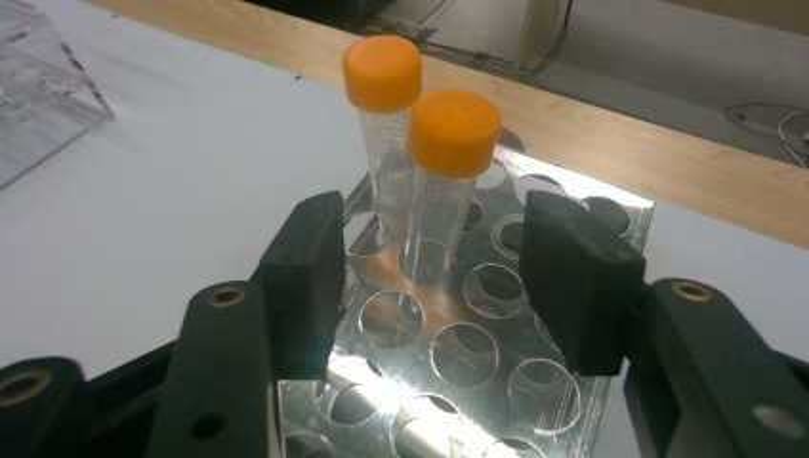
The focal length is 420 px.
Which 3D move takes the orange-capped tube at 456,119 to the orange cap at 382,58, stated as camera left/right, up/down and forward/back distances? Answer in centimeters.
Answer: 1.8 left, 2.0 up, 1.6 forward
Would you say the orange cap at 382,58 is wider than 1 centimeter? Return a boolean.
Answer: True
